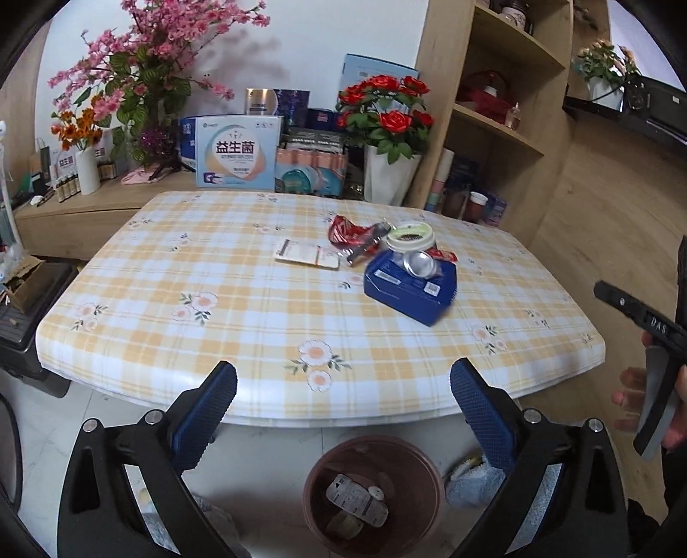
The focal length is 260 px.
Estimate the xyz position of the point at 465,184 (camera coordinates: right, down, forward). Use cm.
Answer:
(53.7, -43.7, 100.2)

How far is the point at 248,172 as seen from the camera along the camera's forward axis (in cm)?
74.0

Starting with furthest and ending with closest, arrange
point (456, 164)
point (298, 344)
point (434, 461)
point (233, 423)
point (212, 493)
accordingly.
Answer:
1. point (456, 164)
2. point (434, 461)
3. point (212, 493)
4. point (298, 344)
5. point (233, 423)

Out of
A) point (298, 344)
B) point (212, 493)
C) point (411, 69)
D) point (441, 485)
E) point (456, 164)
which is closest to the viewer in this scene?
point (298, 344)

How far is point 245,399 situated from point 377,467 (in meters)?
0.47

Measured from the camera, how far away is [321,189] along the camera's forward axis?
0.72 m

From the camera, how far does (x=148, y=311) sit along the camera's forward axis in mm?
301

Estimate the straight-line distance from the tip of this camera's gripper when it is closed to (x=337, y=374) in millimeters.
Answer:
177

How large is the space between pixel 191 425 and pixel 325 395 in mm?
224

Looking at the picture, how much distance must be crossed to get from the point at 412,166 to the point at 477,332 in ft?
1.77

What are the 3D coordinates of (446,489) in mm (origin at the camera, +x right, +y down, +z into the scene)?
(275, 537, 498)

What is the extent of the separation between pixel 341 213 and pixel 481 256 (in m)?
0.38

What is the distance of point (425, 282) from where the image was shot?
0.40m

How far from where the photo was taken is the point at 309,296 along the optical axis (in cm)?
39.1

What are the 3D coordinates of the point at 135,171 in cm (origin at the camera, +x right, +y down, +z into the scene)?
(-86.2, -47.3, 77.4)

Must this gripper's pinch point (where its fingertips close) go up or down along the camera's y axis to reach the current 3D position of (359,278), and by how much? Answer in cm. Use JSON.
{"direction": "up", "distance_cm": 4.7}

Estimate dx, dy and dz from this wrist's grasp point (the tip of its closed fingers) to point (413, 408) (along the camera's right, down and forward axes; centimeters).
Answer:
(8.5, 11.1, 15.2)

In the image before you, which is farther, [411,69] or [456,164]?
[456,164]

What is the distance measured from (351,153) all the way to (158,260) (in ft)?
2.55

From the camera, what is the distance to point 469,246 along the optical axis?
0.65 metres

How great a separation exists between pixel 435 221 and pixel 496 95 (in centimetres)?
64.3

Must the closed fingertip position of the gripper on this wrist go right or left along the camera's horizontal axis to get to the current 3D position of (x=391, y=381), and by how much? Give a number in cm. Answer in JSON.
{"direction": "right", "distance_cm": 6.0}

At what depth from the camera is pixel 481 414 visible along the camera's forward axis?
0.08m

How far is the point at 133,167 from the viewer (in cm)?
80.4

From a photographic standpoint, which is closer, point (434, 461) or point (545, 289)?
point (545, 289)

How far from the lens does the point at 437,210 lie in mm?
868
